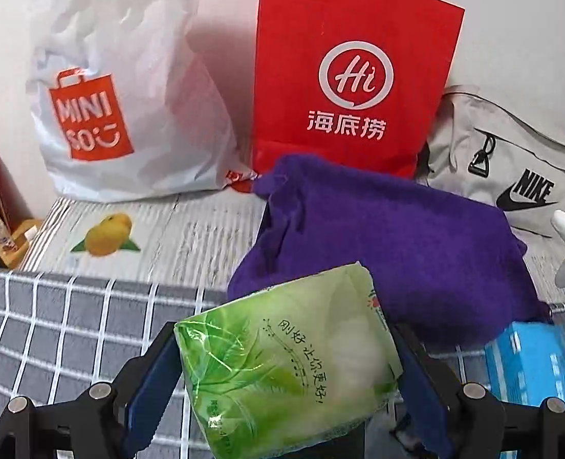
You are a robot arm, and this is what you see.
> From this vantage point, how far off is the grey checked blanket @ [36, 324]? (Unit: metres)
Its depth is about 0.224 m.
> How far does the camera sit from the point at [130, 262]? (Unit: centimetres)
That's 29.9 cm.
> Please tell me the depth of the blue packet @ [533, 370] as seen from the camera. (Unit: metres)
Close to 0.191 m.
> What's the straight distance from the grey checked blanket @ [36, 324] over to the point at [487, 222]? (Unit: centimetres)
56.1 cm
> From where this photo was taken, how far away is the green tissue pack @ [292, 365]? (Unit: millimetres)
92 mm.
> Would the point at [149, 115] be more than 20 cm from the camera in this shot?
Yes
